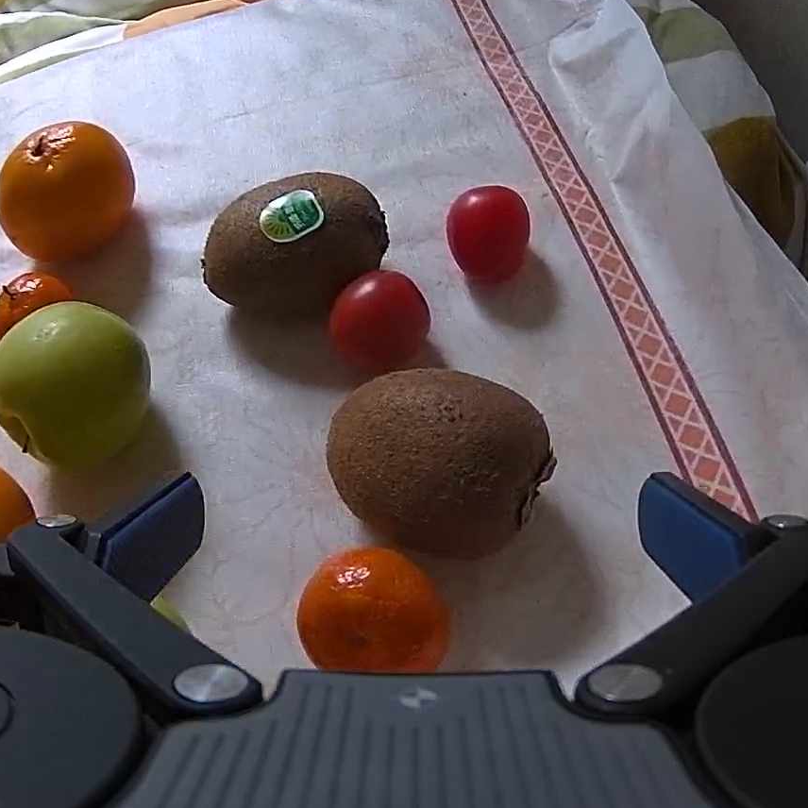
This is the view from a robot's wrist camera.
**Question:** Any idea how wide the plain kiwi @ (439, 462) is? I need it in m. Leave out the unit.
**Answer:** 0.060

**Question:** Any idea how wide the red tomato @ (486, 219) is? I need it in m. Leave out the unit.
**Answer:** 0.029

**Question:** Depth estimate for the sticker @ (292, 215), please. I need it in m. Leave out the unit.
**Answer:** 0.229

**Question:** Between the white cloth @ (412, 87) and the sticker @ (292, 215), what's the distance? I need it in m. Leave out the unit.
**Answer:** 0.128

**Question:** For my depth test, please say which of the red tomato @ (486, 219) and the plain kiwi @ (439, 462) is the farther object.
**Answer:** red tomato

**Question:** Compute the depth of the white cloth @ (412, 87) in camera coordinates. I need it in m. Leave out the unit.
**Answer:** 0.324

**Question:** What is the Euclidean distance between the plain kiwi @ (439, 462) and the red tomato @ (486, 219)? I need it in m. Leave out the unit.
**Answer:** 0.098

